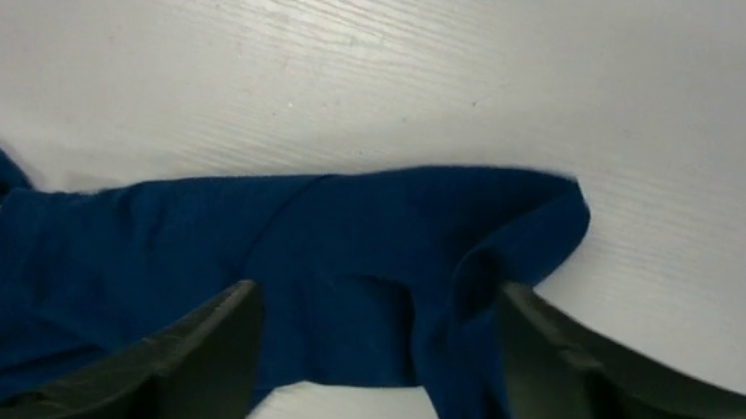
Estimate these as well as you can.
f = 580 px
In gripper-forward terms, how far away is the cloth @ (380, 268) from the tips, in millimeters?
80 mm.
